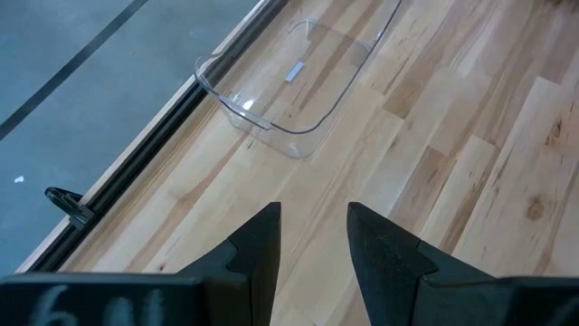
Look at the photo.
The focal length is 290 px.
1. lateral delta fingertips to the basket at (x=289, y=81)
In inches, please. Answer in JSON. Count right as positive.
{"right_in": -0.6}
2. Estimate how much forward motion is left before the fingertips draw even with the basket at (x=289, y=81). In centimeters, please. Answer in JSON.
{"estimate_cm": 37.8}
